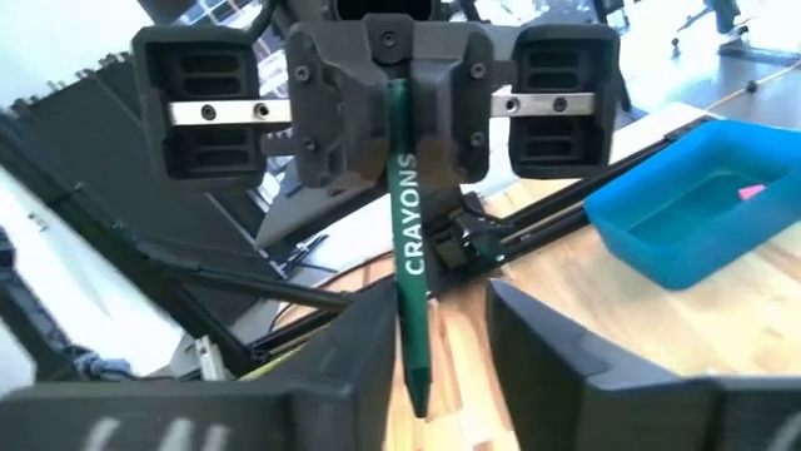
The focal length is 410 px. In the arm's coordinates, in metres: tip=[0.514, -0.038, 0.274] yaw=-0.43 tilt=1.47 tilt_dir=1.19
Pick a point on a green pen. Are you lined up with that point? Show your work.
Green pen: pixel (409, 271)
Where the gripper would land, going straight down: below the picture
Error right in the picture ≈ -0.006 m
Error up in the picture ≈ 0.003 m
Picture right, in the arm's axes = (cos(yaw), sin(yaw)) = (cos(-0.43), sin(-0.43)) = (0.909, -0.417)
Picture up, in the arm's axes = (-sin(yaw), cos(yaw)) = (0.417, 0.909)
Move = error right · picture right + error up · picture up = -0.006 · (0.909, -0.417) + 0.003 · (0.417, 0.909) = (-0.004, 0.005) m
Goal = tip + move = (0.514, -0.038) + (-0.004, 0.005) = (0.510, -0.033) m
Distance to move = √((-0.004)² + 0.005²) = 0.006 m
Lined up (within 0.02 m)? 0.006 < 0.02, so yes
